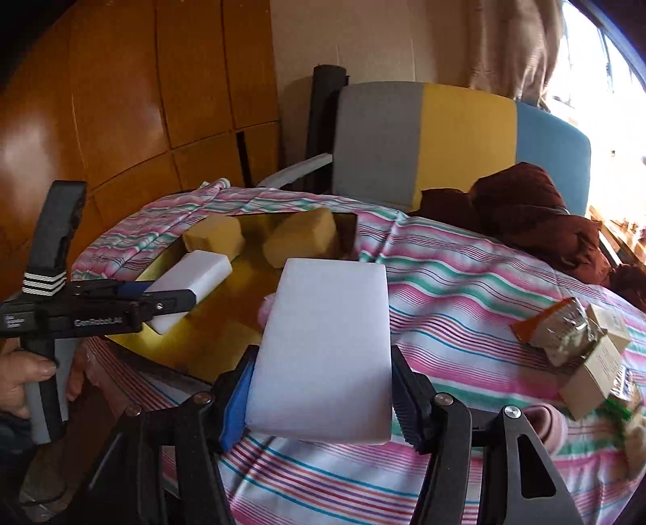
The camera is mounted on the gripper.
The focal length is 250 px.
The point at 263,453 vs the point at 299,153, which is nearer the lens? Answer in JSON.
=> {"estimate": "point at 263,453"}
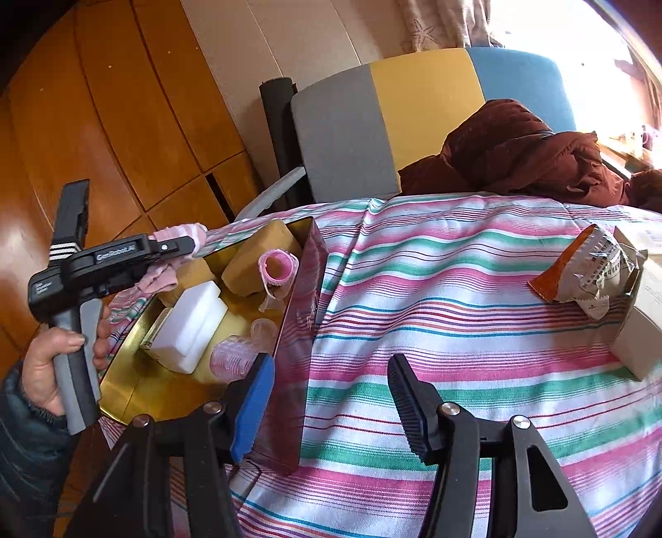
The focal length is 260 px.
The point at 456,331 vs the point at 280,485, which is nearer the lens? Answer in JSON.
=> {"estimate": "point at 280,485"}
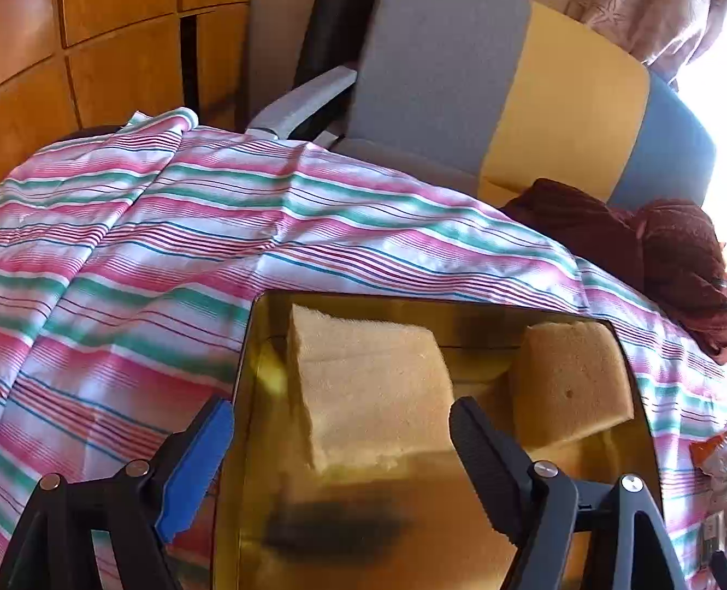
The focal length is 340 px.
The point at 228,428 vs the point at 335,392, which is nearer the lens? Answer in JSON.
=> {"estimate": "point at 228,428"}
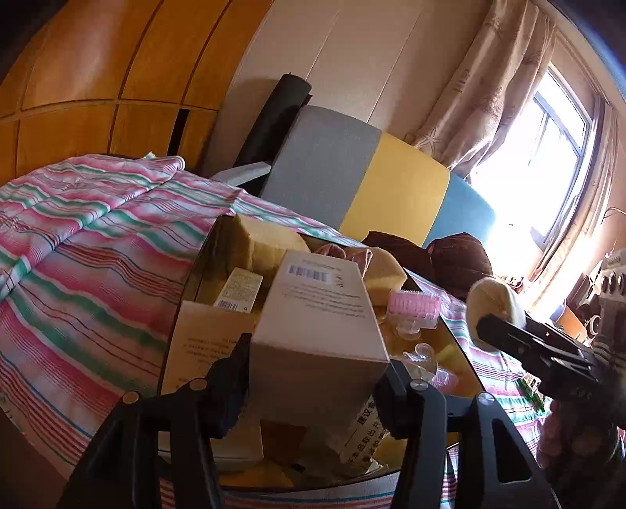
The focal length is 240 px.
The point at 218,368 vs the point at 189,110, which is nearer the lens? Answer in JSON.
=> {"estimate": "point at 218,368"}
